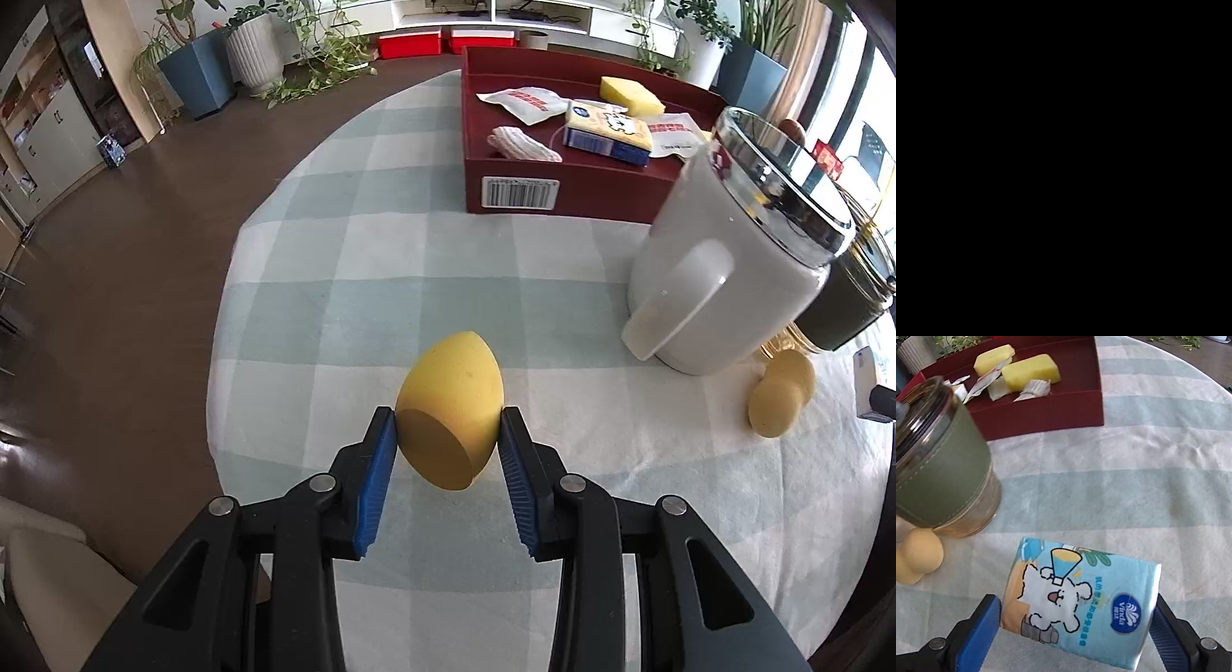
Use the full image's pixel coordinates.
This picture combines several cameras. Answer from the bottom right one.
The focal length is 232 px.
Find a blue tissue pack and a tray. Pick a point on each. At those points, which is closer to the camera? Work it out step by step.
Blue tissue pack: at (1082, 603), depth ≈ 10.4 cm
Tray: at (1048, 411), depth ≈ 18.6 cm
Comparison: 10.4 < 18.6
Closer: blue tissue pack
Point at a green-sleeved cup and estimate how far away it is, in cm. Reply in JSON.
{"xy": [930, 471], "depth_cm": 10.3}
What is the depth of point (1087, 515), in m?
0.172
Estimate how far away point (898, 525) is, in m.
0.172
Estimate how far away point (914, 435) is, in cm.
8.6
